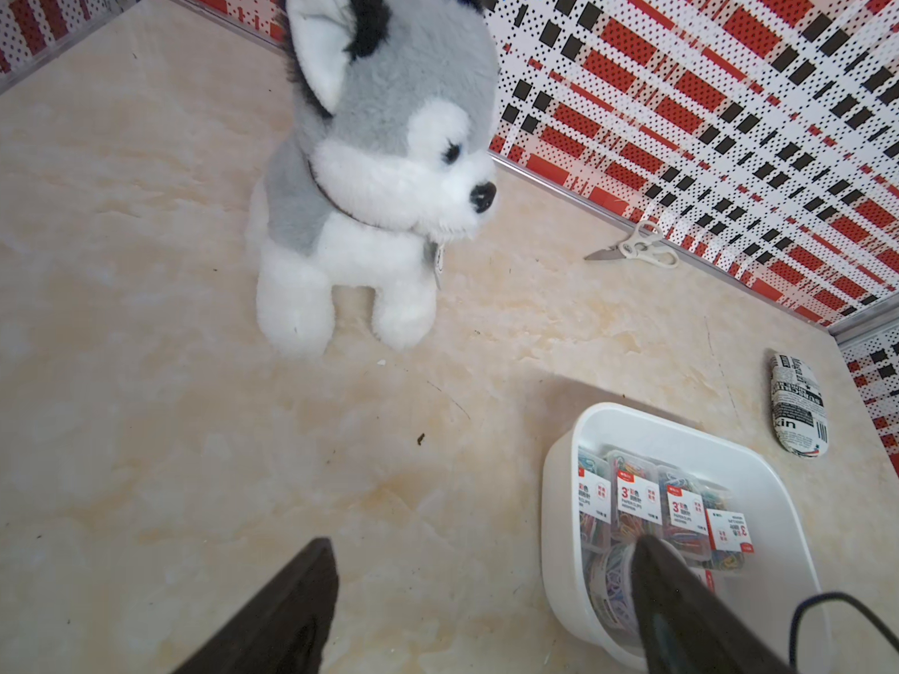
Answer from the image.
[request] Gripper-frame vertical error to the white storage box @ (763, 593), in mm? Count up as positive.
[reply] -263
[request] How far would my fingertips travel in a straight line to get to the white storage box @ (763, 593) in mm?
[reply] 397
